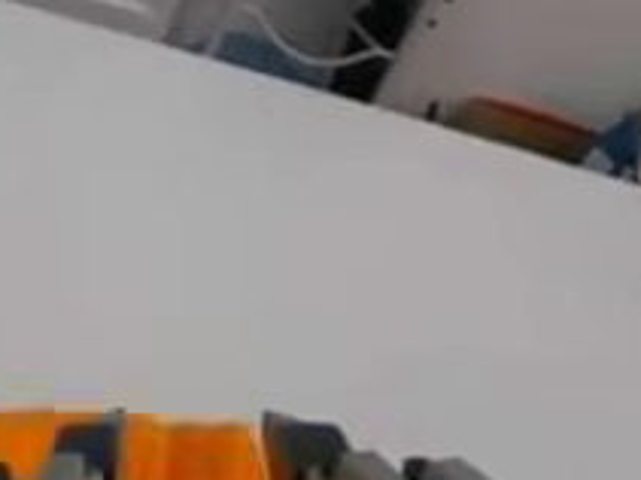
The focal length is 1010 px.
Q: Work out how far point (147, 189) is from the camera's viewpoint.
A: 45.4 cm
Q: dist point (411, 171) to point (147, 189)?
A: 20.2 cm
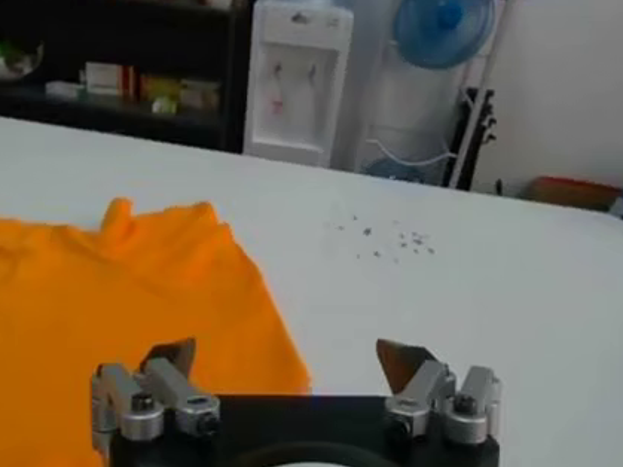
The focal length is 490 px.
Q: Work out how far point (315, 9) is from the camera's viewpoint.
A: 140.7 cm
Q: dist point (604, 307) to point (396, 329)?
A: 22.3 cm
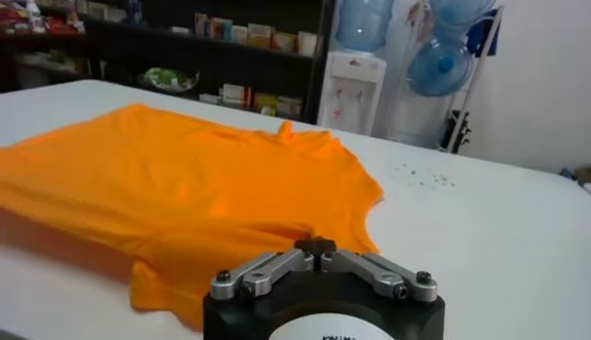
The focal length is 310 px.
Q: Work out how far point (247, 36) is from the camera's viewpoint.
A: 178.3 cm
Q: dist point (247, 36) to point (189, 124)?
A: 136.4 cm
